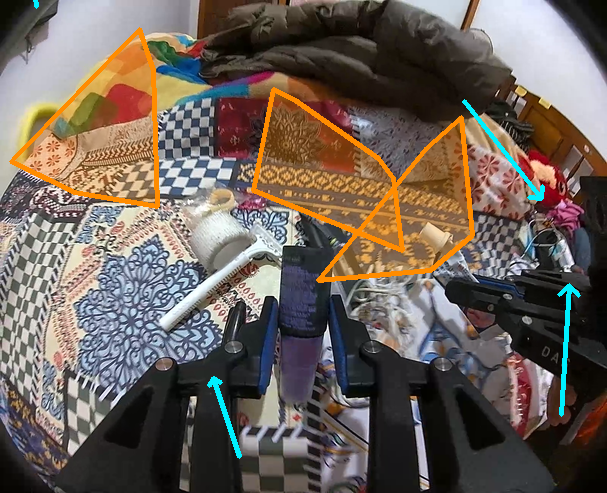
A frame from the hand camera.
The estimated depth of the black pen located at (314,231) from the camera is 18.8 centimetres.
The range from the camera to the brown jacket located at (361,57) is 23.1 centimetres.
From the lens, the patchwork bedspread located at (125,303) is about 12.9 centimetres away.
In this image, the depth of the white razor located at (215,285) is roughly 14.0 centimetres.
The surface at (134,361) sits 10.8 centimetres from the camera.
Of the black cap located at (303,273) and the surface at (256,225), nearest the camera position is the black cap located at (303,273).
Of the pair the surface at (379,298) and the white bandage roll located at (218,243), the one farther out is the surface at (379,298).
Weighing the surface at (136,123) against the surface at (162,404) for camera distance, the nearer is the surface at (162,404).
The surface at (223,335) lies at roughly 12.9 centimetres from the camera.
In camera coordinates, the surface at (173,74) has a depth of 32.2 centimetres.
